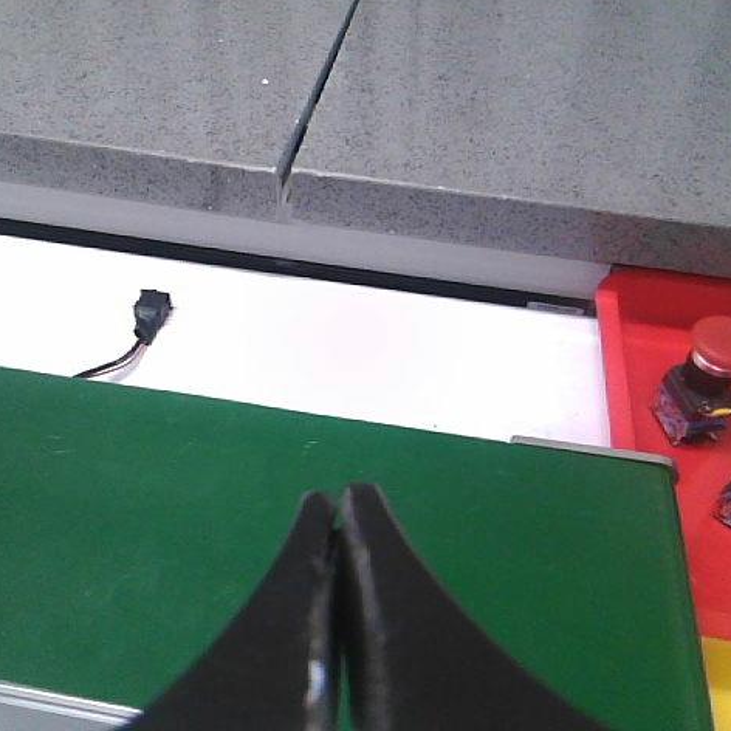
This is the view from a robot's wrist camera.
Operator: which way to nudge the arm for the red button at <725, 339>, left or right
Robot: Going by the photo, right.
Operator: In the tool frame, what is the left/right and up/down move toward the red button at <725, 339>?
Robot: Shift 0.204 m right and 0.072 m down.
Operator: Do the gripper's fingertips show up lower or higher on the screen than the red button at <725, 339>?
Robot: In the picture, the gripper's fingertips appear lower than the red button at <725, 339>.
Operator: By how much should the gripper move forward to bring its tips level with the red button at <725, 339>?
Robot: 0.288 m.
